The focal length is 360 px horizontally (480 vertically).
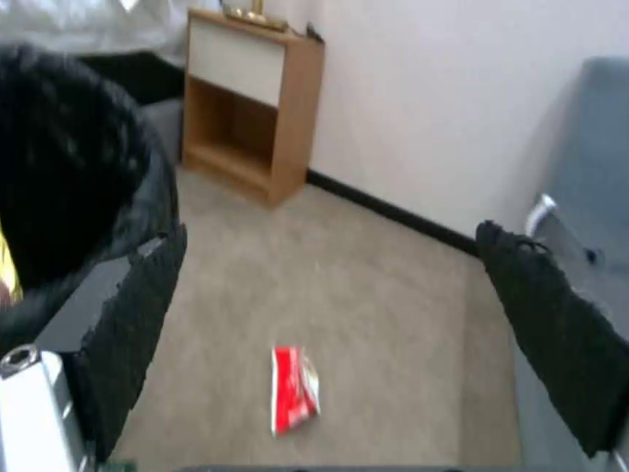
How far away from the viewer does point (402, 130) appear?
135.4cm

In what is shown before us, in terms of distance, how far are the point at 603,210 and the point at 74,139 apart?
1.238 m

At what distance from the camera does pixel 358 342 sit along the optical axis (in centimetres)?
85.8

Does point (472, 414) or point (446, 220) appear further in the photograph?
point (446, 220)

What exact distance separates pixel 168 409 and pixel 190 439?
6.4cm

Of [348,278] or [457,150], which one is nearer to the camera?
[348,278]

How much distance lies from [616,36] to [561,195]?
378 mm

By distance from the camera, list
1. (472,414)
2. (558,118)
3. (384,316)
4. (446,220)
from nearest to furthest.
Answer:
(472,414)
(384,316)
(558,118)
(446,220)

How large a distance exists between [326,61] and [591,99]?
33.98 inches

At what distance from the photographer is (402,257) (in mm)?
1232

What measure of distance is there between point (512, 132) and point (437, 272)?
1.431ft

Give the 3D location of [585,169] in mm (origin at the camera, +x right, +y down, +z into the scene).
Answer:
(767, -143, 1024)

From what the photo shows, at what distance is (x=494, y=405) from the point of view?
0.800 m

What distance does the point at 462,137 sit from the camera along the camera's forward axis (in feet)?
4.190

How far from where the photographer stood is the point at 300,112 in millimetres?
1323

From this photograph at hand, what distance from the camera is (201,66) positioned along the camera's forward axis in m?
1.234

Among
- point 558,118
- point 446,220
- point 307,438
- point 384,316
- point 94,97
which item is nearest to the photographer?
point 94,97

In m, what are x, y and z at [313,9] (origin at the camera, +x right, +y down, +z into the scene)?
(-0.004, -0.665, 1.383)

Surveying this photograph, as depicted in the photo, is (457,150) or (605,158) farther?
(457,150)

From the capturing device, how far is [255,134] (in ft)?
5.133

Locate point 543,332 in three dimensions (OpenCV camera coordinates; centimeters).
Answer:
(6.2, 2.0, 9.8)

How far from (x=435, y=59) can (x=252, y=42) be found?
634 millimetres

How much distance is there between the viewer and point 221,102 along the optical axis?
147.4 cm
